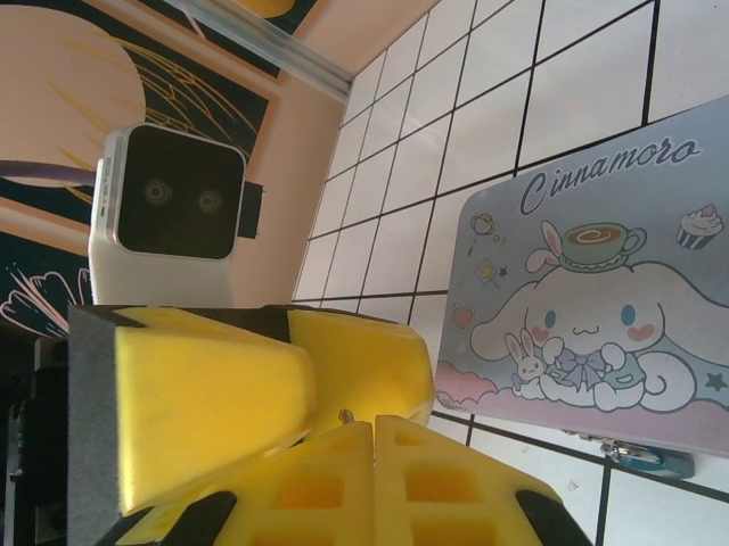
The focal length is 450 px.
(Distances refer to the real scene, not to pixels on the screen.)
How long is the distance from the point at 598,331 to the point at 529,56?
30.6 centimetres

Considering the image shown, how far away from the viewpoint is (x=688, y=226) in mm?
163

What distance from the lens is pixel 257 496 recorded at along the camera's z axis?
0.207ft

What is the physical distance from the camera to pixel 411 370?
5.00 inches

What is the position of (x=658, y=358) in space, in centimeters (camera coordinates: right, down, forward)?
(10.5, 2.9, 15.8)

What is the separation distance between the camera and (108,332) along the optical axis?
0.086m

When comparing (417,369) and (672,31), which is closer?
(417,369)

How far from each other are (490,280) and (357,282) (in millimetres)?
298

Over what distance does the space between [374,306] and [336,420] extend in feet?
1.194

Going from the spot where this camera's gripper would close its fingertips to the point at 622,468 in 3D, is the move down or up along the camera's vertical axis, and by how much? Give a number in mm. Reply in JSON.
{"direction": "down", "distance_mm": 62}

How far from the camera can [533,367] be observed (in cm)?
20.1

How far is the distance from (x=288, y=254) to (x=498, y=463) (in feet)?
2.307

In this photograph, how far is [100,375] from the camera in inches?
3.45

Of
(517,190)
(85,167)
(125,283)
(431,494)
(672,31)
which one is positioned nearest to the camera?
(431,494)

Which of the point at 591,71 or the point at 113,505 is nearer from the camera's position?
the point at 113,505

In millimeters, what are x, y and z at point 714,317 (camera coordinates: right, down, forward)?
(116, 13, 148)

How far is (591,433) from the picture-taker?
172 millimetres

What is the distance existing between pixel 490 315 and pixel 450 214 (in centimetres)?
20.0

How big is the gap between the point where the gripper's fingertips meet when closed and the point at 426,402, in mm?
38

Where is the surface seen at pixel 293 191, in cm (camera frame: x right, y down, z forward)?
(-12.2, -14.9, 77.8)

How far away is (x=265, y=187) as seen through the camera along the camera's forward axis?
0.758 metres

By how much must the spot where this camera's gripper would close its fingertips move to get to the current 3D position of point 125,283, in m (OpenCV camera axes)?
(-0.081, -0.032, 0.055)

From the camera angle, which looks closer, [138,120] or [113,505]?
[113,505]

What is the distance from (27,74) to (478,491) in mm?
783

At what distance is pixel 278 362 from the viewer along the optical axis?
9.2 centimetres

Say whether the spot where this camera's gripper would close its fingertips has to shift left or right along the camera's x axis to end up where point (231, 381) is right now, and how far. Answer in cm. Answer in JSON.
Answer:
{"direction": "left", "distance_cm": 2.8}

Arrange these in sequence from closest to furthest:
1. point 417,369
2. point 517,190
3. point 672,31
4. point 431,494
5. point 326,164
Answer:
1. point 431,494
2. point 417,369
3. point 517,190
4. point 672,31
5. point 326,164
